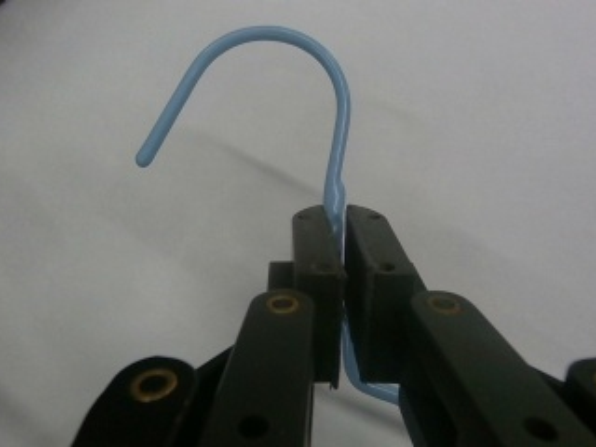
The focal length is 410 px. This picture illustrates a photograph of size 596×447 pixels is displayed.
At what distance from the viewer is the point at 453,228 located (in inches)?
6.20

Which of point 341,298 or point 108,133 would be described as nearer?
point 341,298

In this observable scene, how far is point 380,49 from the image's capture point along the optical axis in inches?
7.57

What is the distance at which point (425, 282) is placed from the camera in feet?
0.492

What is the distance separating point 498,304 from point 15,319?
179 mm

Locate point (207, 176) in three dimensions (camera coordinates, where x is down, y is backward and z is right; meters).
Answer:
(-0.020, -0.171, -0.038)

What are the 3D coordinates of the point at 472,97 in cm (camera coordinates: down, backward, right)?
(-5.6, -18.0, 7.8)

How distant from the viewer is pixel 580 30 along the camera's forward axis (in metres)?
0.191

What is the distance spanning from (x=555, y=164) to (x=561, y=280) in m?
0.049

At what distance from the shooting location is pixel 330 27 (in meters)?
0.199

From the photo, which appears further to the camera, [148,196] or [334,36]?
[334,36]

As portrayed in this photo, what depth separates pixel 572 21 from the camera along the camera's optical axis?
19.3cm

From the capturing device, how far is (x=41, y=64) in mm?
199

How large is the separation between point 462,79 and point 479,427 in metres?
0.172

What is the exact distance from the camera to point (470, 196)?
162 millimetres

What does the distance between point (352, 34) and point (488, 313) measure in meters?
0.141

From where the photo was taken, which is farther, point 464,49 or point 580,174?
point 464,49
